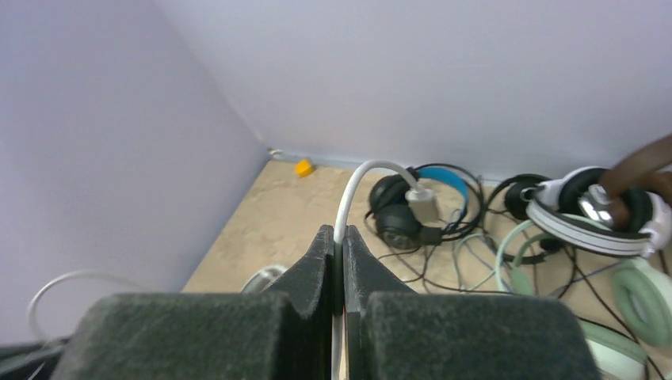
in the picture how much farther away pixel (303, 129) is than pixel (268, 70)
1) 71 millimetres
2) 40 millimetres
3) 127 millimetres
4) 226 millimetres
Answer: 3) 127 millimetres
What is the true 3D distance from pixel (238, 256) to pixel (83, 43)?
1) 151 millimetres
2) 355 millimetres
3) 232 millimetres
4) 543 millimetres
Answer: 4) 543 millimetres
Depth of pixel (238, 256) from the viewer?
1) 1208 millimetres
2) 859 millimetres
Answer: 2) 859 millimetres
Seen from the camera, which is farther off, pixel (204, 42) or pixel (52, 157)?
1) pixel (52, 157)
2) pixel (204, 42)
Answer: 2) pixel (204, 42)
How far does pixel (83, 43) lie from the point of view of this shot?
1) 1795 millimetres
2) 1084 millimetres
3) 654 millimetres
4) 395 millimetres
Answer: 3) 654 millimetres
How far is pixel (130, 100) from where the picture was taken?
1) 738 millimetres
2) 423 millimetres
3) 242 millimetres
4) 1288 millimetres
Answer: 1) 738 millimetres
